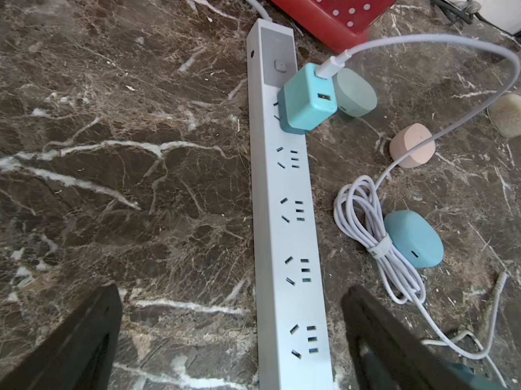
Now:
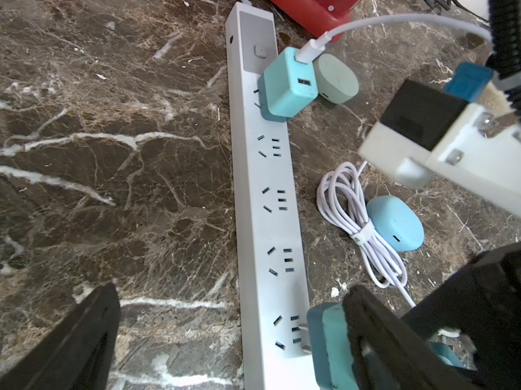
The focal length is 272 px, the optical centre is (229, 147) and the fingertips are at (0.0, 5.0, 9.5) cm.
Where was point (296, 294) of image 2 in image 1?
[312, 305]
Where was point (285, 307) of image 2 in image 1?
[302, 316]
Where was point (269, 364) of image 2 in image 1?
[285, 372]
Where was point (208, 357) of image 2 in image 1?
[224, 361]
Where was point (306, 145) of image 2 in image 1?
[323, 158]
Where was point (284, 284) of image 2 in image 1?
[301, 293]
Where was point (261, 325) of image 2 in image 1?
[277, 332]
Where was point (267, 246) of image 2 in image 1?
[285, 255]
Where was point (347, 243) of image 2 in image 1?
[364, 256]
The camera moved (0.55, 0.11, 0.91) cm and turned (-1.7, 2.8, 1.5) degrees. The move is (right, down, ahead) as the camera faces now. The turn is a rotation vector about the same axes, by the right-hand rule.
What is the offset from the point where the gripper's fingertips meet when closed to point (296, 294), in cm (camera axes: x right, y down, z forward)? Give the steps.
Same point in image 1: (312, 305)
Lens distortion: small
With the camera's turn undone = (312, 305) rotated by (1.7, -2.8, -1.5) degrees = (300, 290)
Disparity in x = 300 - 296 = 4 px, too small to triangulate
Depth by eye ≈ 19.6 cm
Right of the camera ≈ 4.9 cm
Down from the camera ≈ 10.0 cm
Offset = (right, down, depth) - fingertips = (4.9, 10.0, 19.6) - (0.0, 5.0, 9.5) = (4.9, 5.0, 10.1) cm
Would the fingertips close on that exact spot? no
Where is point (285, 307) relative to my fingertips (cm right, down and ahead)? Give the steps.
Same point in image 1: (302, 316)
Lens distortion: small
With the camera's turn undone = (302, 316) rotated by (1.7, -2.8, -1.5) degrees = (291, 301)
Disparity in x = 291 - 285 = 6 px, too small to triangulate
Depth by eye ≈ 19.0 cm
Right of the camera ≈ 4.0 cm
Down from the camera ≈ 10.5 cm
Offset = (right, down, depth) - fingertips = (4.0, 10.5, 19.0) - (0.0, 5.0, 9.5) = (4.0, 5.5, 9.5) cm
Would the fingertips close on that exact spot? no
